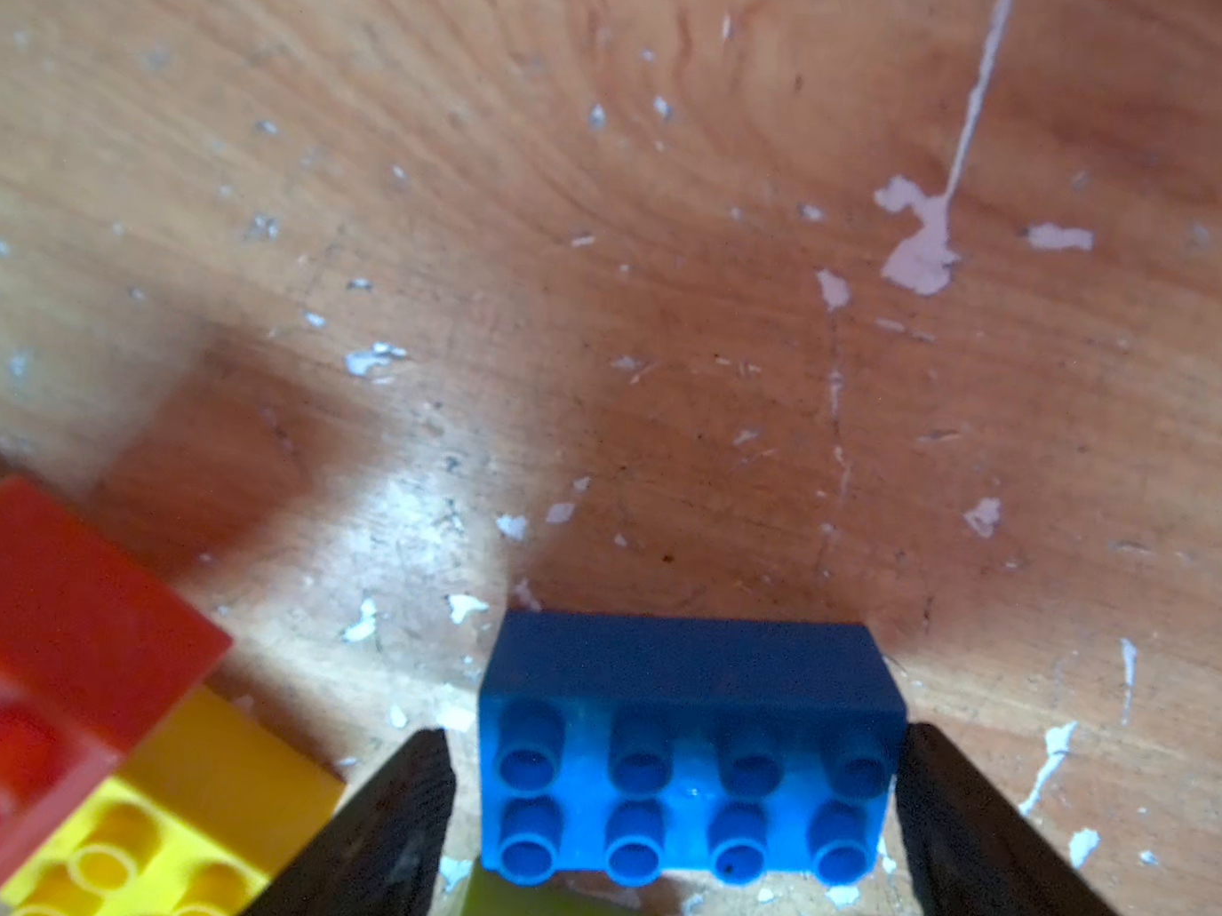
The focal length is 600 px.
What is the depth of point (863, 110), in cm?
8.3
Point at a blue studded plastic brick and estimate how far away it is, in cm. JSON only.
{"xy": [681, 745], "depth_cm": 9.0}
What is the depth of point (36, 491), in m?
0.074
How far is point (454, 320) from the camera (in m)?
0.089
